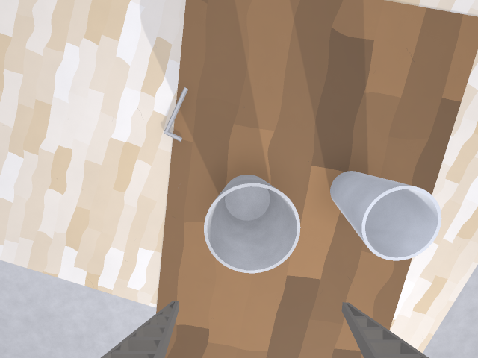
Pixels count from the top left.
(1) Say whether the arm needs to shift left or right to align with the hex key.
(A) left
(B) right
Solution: A
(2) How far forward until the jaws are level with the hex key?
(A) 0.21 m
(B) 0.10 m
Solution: A
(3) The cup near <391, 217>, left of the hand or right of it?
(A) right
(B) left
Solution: A
